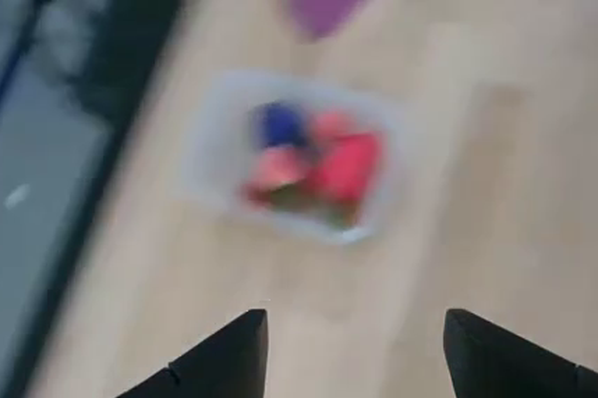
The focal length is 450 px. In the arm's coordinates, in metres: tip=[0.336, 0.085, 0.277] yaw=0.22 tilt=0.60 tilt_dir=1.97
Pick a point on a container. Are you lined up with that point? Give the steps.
Container: pixel (287, 156)
Spot straight below the gripper: (373, 356)
Offset right in the picture ~ -0.063 m
Offset up in the picture ~ 0.158 m
Picture right, in the arm's axes = (cos(yaw), sin(yaw)) = (cos(0.22), sin(0.22)) = (0.976, 0.218)
Picture up, in the arm's axes = (-sin(yaw), cos(yaw)) = (-0.218, 0.976)
Move = offset right * picture right + offset up * picture up = -0.063 * (0.976, 0.218) + 0.158 * (-0.218, 0.976) = (-0.096, 0.140) m
Goal = tip + move = (0.336, 0.085) + (-0.096, 0.140) = (0.240, 0.225) m
Distance to move = sqrt((-0.096)**2 + 0.140**2) = 0.170 m
Lined up (within 0.02 m)? 0.170 >= 0.02, so no
